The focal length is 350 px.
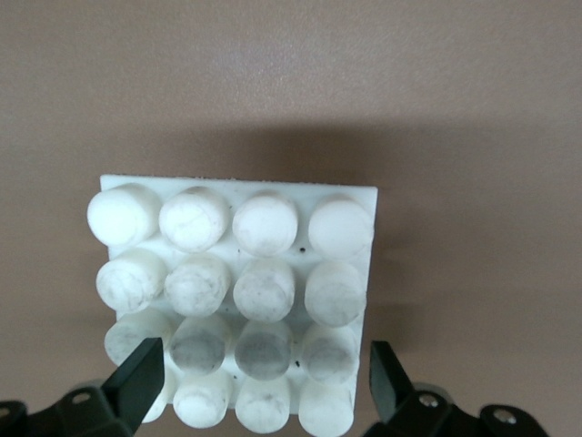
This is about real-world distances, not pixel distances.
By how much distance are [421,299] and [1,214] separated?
0.214m

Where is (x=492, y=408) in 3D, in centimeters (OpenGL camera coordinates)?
(5.7, -5.4, -10.0)

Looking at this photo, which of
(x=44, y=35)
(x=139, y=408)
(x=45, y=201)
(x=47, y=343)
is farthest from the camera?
(x=47, y=343)

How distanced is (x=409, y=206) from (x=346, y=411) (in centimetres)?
9.9

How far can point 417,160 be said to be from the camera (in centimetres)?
15.5

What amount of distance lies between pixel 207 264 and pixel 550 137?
0.157m

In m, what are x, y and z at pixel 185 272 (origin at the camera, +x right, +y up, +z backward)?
(-0.046, -0.022, -0.149)

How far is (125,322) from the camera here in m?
0.158

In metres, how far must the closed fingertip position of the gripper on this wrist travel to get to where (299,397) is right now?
0.032

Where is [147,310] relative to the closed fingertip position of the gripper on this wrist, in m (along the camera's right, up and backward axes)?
(-0.058, 0.017, -0.001)

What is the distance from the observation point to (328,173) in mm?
160

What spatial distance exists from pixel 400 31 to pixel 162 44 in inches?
3.94

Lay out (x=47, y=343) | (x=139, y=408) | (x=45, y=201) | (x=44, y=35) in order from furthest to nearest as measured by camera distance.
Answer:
(x=47, y=343), (x=45, y=201), (x=44, y=35), (x=139, y=408)

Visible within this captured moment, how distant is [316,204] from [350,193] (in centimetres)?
1.6

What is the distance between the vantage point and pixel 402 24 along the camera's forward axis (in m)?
0.142

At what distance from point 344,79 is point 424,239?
8.1 centimetres

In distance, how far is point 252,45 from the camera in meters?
0.147

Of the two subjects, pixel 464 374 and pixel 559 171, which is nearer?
pixel 559 171

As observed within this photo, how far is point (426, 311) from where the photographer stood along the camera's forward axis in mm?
174

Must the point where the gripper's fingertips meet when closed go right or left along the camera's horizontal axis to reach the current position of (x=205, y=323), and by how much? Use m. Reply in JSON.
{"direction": "left", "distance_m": 0.028}

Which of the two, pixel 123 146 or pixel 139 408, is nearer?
pixel 139 408

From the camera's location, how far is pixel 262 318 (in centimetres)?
14.9

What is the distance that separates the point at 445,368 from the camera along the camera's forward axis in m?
0.181

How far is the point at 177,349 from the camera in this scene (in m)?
0.153

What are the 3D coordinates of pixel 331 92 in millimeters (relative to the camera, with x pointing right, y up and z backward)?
(16, 55, -150)

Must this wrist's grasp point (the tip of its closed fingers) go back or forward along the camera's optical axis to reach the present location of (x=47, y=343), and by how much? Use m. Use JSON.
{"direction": "forward", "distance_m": 0.029}
